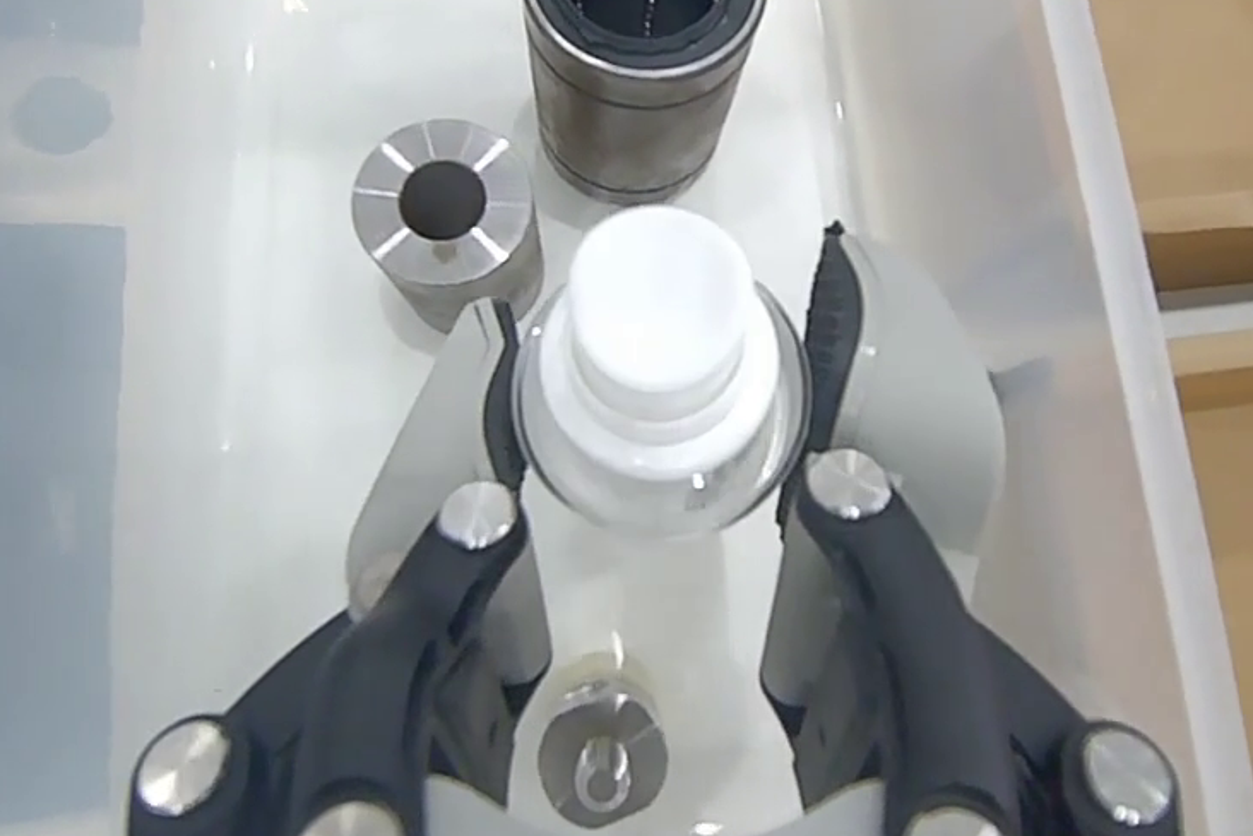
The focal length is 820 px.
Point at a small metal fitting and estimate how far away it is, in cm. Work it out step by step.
Position in the image: (598, 754)
Opposite edges: (569, 690), (631, 814)
Size in pixels = √((631 - 569)² + (814 - 690)²) = 139 px
Real size ≈ 2.5 cm
Depth = focal length × real size / size in pixels = 820 × 2.5 / 139 = 14.7 cm
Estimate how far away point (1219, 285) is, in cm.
22.2
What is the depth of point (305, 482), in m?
0.204
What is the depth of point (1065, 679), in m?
0.145
